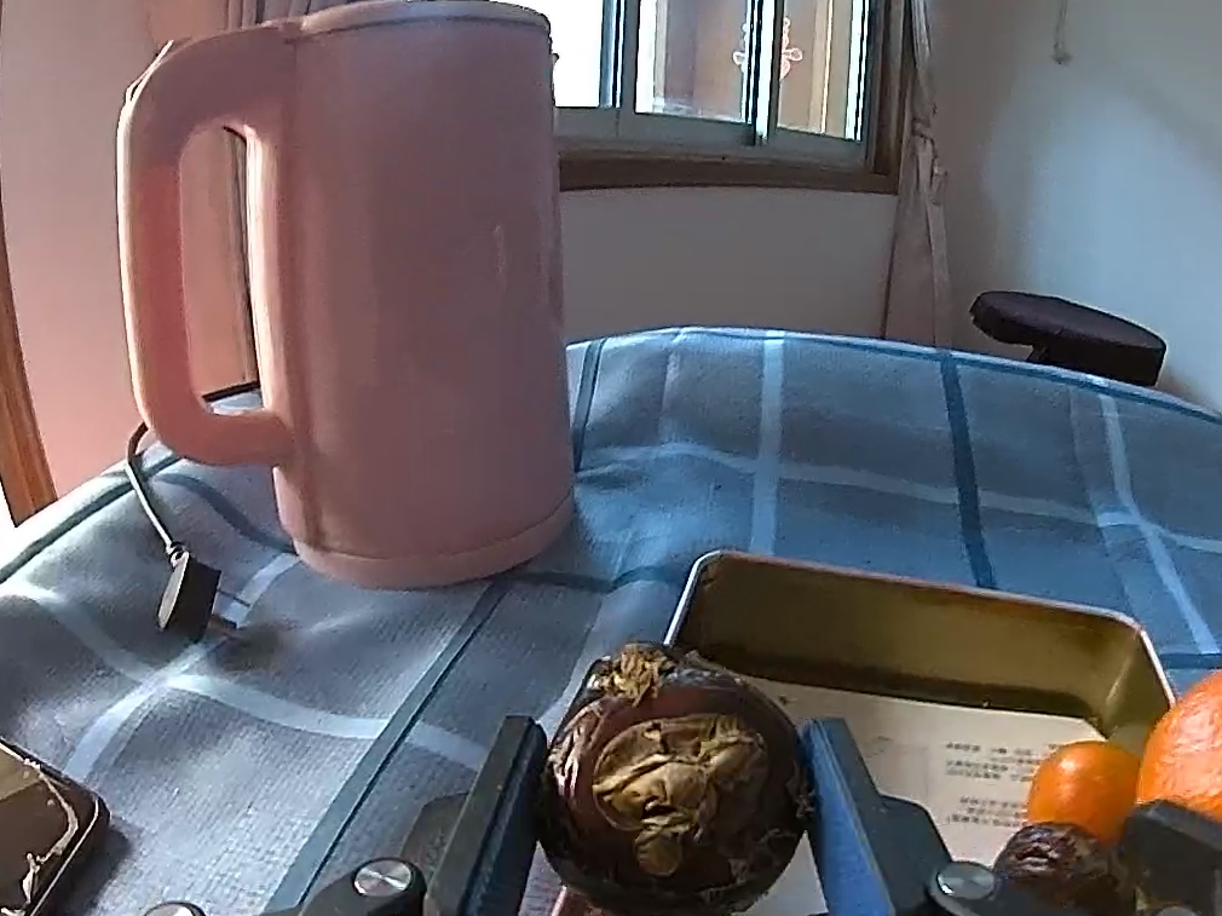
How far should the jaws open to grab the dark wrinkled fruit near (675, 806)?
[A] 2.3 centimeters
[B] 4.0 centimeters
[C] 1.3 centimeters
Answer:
B
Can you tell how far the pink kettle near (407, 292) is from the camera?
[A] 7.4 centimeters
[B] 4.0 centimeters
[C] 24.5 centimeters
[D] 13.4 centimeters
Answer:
C
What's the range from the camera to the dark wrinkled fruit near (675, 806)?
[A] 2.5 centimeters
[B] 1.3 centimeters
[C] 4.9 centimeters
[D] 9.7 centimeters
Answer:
D
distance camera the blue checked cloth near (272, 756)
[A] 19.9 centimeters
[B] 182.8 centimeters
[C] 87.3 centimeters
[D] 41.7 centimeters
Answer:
A
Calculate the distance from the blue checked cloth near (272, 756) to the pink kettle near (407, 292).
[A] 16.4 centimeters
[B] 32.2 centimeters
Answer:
A
